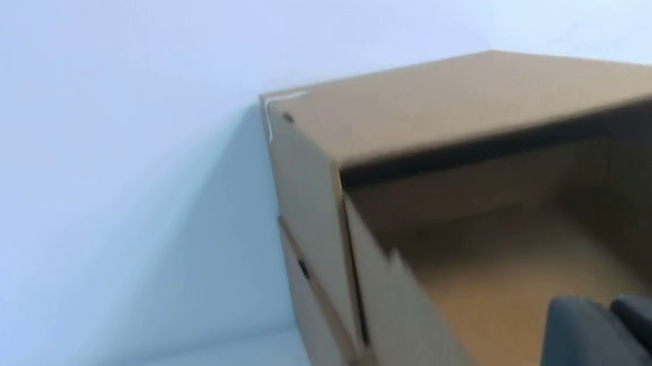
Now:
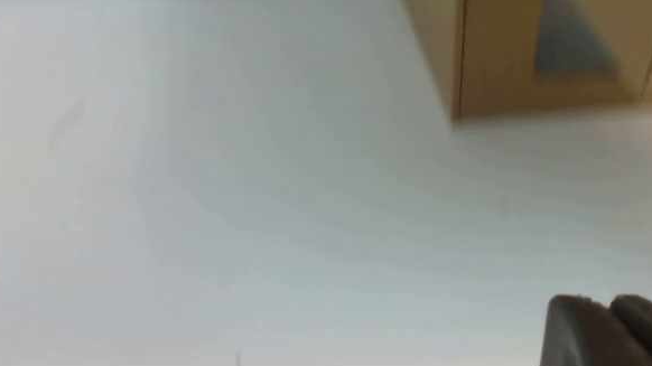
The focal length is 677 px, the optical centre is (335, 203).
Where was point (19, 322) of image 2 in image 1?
out of view
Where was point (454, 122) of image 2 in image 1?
out of view
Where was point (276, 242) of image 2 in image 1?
out of view
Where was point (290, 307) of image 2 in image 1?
out of view
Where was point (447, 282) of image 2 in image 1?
out of view
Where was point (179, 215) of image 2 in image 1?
out of view
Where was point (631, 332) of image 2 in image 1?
on the gripper
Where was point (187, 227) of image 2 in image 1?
out of view
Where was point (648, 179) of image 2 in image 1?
out of view
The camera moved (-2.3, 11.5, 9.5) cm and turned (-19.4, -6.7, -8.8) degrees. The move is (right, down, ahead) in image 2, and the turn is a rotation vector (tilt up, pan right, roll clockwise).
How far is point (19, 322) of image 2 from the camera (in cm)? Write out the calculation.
In image 1: out of view, so can't triangulate
Depth ≈ 31.4 cm
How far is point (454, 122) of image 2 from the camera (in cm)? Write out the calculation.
In image 1: out of view, so can't triangulate
Depth ≈ 44.2 cm
